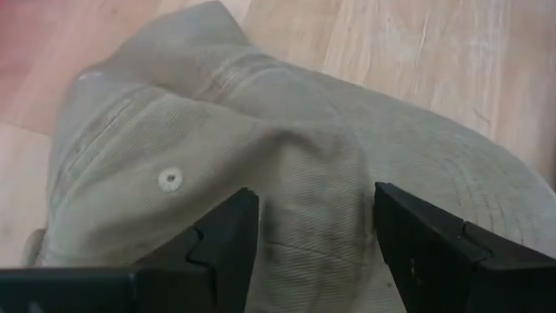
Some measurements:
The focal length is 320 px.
Compute the distance between the fingertips and the beige hat at (195, 112). (Unit: cm)
5.0cm.
